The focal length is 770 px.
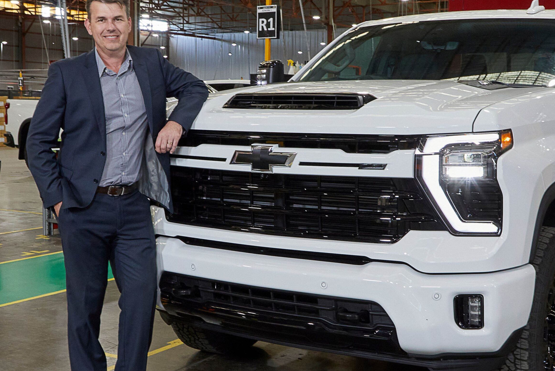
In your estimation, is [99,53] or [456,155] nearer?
[456,155]

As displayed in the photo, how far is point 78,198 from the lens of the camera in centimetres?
323

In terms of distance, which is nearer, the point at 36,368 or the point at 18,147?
the point at 36,368

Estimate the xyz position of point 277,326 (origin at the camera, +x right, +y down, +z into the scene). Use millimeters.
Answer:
(-1, 574, 3127)

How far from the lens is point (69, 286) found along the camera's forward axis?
3377 mm

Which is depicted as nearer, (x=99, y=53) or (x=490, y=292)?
(x=490, y=292)

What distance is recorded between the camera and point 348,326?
116 inches

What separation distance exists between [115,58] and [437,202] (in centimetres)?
154

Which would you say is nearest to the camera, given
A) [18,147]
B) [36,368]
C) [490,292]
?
[490,292]

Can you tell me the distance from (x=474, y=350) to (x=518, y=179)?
0.67 meters

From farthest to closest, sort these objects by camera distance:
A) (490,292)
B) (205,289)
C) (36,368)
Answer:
(36,368) → (205,289) → (490,292)

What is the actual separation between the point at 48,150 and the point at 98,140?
0.21 m

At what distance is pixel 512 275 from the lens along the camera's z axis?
2863mm

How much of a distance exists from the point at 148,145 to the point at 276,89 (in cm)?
71

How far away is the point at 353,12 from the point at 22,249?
120 ft

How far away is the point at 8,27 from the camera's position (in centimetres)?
4302

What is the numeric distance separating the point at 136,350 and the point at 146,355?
0.07 meters

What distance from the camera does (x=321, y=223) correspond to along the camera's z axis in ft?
10.1

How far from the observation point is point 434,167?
284 cm

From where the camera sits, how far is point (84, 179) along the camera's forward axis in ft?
10.6

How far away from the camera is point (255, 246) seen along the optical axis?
3.20m

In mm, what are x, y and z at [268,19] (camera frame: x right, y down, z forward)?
(-151, -2794, 12874)

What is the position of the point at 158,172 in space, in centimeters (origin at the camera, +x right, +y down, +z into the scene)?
(-53, -6, 340)
